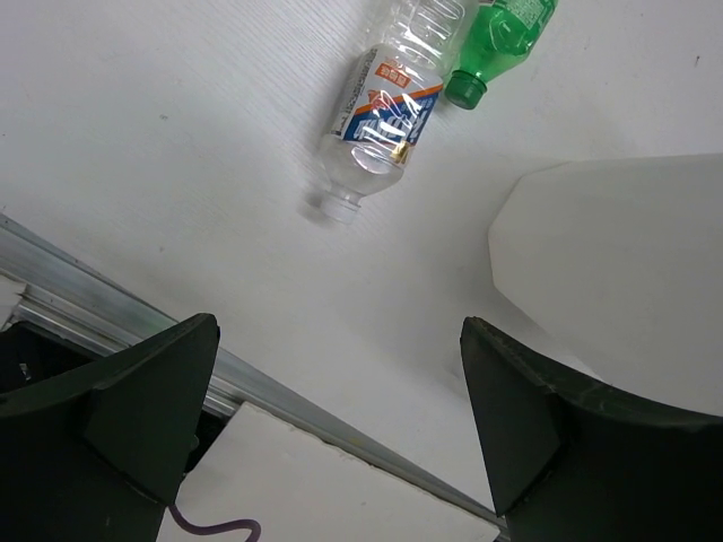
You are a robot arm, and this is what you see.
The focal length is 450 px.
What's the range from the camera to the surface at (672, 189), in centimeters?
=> approx. 26.8 centimeters
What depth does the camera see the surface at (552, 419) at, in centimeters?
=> approx. 8.1 centimeters
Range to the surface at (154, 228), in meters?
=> approx. 0.362 meters
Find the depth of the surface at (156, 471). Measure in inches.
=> approx. 4.2 inches
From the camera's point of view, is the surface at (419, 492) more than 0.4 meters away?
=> yes
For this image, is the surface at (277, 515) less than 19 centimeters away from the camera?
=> no
